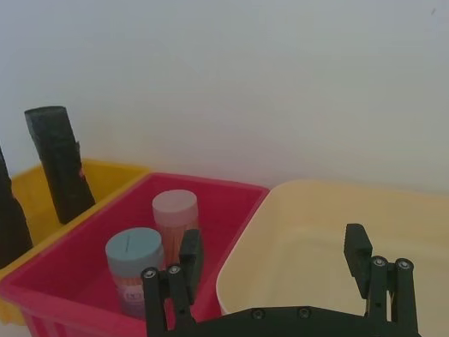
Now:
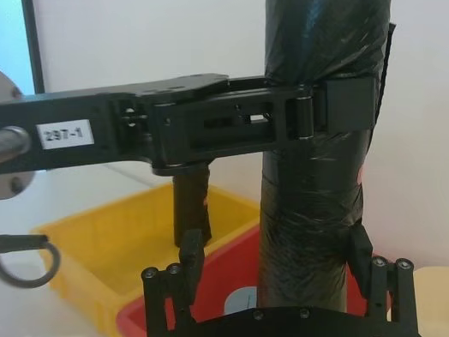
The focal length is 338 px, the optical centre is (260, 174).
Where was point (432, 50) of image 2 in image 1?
[251, 1]
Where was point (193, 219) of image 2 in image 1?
[72, 193]
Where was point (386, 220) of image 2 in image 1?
[249, 156]
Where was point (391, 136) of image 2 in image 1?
[237, 82]
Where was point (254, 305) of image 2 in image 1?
[132, 242]
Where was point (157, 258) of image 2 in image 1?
[42, 238]
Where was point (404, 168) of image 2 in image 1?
[253, 107]
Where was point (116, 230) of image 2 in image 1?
out of view
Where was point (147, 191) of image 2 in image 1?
[15, 175]
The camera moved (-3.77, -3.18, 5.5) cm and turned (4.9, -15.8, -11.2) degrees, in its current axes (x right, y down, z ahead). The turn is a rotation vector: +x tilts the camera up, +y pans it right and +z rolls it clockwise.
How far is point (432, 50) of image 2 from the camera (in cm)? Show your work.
In image 1: (251, 1)
Lens distortion: small
Without the rotation = (251, 1) rotated by (-4.9, 15.8, 11.2) degrees = (376, 40)
Parallax in x = 376 - 432 = -56 px
Pixels from centre = 376 - 260 = 116 px
Depth = (focal length * move right - pixels from centre * move ahead) / parallax = (338 * (-3.77) - 116 * 5.5) / (-56) = (-1274.26 - 638) / (-56) = -1912.26 / (-56) = 34.1 cm
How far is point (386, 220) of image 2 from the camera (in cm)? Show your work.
In image 1: (249, 156)
Lens distortion: small
Without the rotation = (249, 156) rotated by (-4.9, 15.8, 11.2) degrees = (344, 192)
Parallax in x = 344 - 386 = -42 px
Pixels from centre = 344 - 260 = 84 px
Depth = (focal length * move right - pixels from centre * move ahead) / parallax = (338 * (-3.77) - 84 * 5.5) / (-42) = (-1274.26 - 462) / (-42) = -1736.26 / (-42) = 41.3 cm
